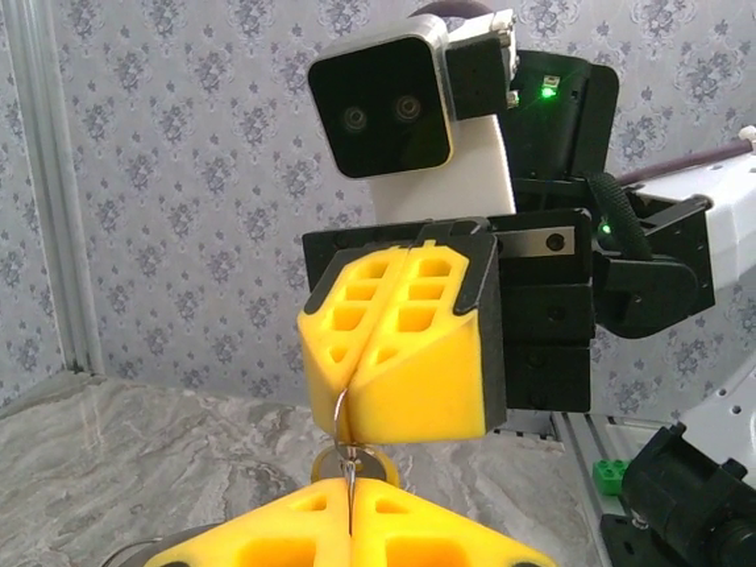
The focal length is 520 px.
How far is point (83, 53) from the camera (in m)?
0.689
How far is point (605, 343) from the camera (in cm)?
66.5
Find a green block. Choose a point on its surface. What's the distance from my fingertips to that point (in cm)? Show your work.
Where the fingertips would meet: pixel (348, 511), depth ≈ 9.3 cm
Green block: pixel (607, 471), depth ≈ 55.5 cm
Forward = object depth − fingertip depth = 55.5 − 9.3 = 46.2 cm
Right of the fingertips ≈ 28.8 cm
Down from the fingertips ≈ 13.2 cm
Distance = √(forward² + right² + down²) = √(46.2² + 28.8² + 13.2²) = 56.0 cm
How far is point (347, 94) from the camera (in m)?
0.163
